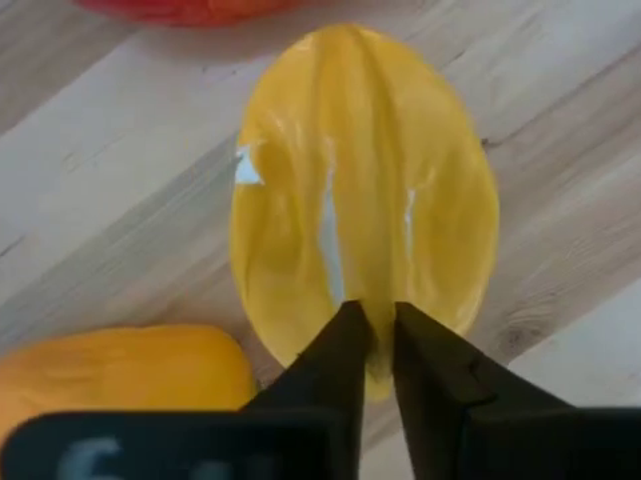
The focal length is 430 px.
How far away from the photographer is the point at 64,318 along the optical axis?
0.544 feet

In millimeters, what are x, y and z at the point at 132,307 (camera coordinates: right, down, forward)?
(-70, 25, 165)

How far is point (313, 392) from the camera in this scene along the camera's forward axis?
62 millimetres

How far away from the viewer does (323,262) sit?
0.11m

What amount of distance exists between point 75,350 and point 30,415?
22mm

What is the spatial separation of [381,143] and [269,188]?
3.2 centimetres

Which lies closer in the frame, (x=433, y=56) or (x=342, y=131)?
(x=342, y=131)

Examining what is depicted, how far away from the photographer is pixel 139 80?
0.488 feet

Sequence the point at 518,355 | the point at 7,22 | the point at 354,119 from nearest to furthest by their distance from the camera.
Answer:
the point at 354,119
the point at 7,22
the point at 518,355

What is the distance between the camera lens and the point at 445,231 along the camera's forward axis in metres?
0.12

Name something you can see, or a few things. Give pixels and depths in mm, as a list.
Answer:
- yellow starfruit [365, 200]: 106 mm

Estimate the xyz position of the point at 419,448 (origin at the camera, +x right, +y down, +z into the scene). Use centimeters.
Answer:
(1.8, 3.9, 7.8)

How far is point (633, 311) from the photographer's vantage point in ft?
0.55

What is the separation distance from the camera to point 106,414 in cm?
3.6

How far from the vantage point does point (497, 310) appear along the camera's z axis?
167mm

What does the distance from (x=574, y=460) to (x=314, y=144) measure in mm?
91

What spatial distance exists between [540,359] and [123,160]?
6.98 inches

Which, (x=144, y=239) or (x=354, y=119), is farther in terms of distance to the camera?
(x=144, y=239)
